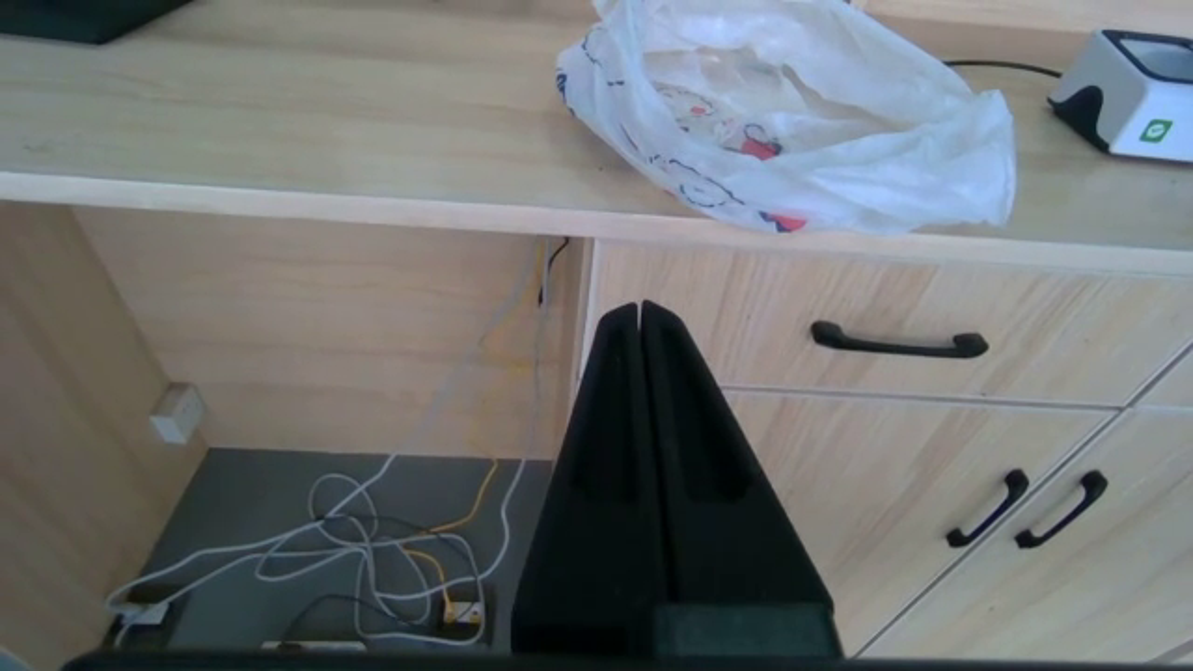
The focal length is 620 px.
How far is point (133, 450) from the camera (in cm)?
102.6
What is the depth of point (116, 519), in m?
1.00
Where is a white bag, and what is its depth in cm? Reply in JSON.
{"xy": [768, 103], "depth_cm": 49.1}
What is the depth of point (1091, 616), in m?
0.77
